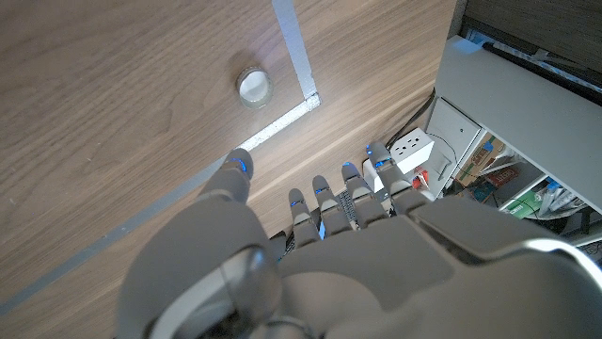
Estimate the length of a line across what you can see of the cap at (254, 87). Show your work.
Actual span ≈ 3.9 cm
Edge pixels: (237, 87), (271, 87)
Span in the image = 271 - 237 = 34 px
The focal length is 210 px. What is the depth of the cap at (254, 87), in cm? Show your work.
Depth = focal length · actual span / span in the image = 210 · 3.9 / 34 = 24.1 cm
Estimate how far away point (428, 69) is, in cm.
33.4
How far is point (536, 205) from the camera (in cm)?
119.5
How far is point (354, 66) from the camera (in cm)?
26.9
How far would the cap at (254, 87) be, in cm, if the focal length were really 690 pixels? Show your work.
Depth = focal length · actual span / span in the image = 690 · 3.9 / 34 = 79.1 cm
